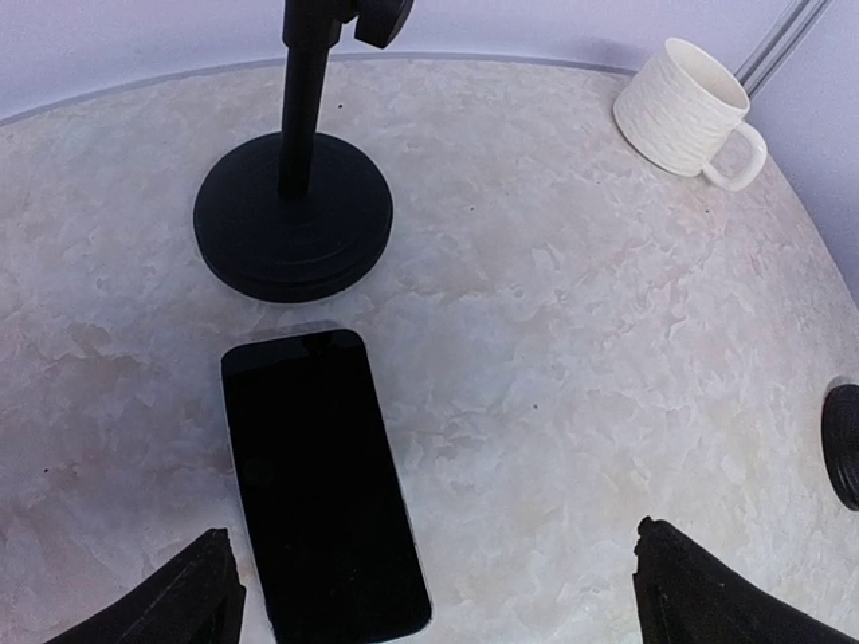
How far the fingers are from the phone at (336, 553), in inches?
Approximately 4.3 inches
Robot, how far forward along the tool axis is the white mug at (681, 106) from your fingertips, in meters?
Approximately 0.284 meters
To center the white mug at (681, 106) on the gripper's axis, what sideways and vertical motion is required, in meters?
0.193 meters right, 0.103 meters up
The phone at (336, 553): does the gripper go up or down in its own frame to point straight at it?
Down
